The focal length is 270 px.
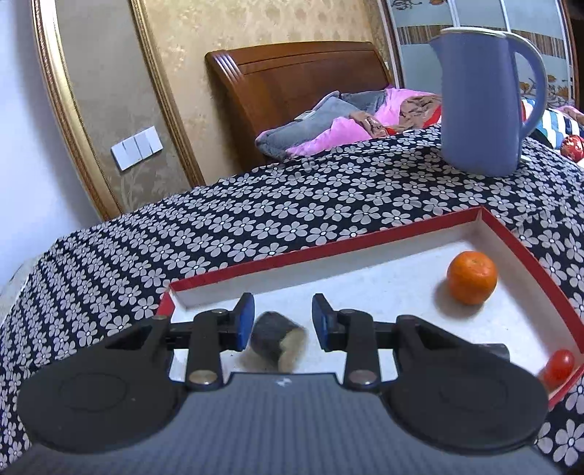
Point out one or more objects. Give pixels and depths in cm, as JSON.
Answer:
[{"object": "dark cut chunk", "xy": [277, 341], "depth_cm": 16.0}]

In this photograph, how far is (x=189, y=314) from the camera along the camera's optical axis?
0.238 meters

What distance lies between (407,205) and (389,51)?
9.443 ft

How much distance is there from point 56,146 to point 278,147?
808mm

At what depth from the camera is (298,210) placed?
36.2 cm

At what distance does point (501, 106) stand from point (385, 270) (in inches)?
12.44

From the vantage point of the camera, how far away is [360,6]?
5.750 ft

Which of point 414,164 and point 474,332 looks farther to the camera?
point 414,164

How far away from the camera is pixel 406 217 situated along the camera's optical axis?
0.294m

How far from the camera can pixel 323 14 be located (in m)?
1.412

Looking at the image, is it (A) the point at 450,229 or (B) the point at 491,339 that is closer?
(B) the point at 491,339

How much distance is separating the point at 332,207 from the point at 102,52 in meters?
0.880

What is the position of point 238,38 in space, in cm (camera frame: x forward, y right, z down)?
(100.8, -20.6, -89.4)

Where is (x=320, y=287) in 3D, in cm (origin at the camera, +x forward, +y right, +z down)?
(23.1, 3.2, 4.7)

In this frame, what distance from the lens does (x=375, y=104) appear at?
136.7 centimetres

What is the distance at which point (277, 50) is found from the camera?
1.133 m

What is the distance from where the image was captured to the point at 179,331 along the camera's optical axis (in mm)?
90

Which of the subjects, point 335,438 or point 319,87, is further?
point 319,87
